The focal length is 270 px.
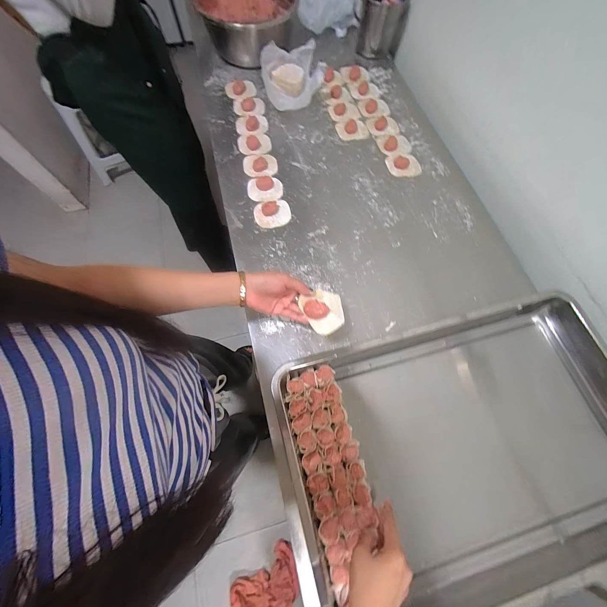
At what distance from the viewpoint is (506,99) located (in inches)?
38.81

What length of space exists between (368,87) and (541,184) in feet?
3.11

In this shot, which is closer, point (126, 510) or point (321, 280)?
point (126, 510)

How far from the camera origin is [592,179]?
106.1 cm

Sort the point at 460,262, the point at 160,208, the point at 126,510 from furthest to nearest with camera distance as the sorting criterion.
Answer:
the point at 160,208, the point at 460,262, the point at 126,510

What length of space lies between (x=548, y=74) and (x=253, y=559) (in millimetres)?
2006

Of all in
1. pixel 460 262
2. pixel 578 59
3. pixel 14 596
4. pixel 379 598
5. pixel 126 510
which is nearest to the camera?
pixel 14 596

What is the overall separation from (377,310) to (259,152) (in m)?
0.51

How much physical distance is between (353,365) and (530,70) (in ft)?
3.94

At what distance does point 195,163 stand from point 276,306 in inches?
24.86

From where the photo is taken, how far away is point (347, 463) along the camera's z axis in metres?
0.43

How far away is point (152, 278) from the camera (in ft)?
1.22

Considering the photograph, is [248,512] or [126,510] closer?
[126,510]

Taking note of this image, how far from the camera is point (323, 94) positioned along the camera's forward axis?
2.510 feet

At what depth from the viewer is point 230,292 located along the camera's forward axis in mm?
418

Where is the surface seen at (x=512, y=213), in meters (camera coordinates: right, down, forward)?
(0.987, -0.431, 1.276)

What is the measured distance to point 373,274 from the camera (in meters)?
0.58

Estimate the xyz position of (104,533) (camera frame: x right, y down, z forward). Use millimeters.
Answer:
(-118, 136, 161)

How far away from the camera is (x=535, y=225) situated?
49.90 inches

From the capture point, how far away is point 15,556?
12.9cm

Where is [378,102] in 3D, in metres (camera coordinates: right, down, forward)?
(0.206, -0.559, 0.743)

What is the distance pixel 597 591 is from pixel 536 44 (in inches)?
55.73

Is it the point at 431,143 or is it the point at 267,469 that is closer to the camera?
the point at 431,143
